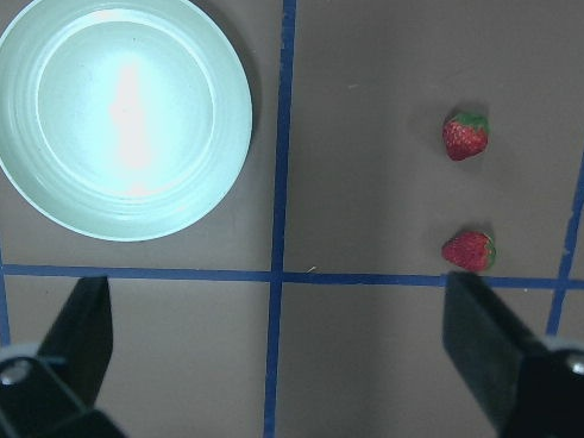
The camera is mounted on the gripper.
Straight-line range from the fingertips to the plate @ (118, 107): 0.295 m.
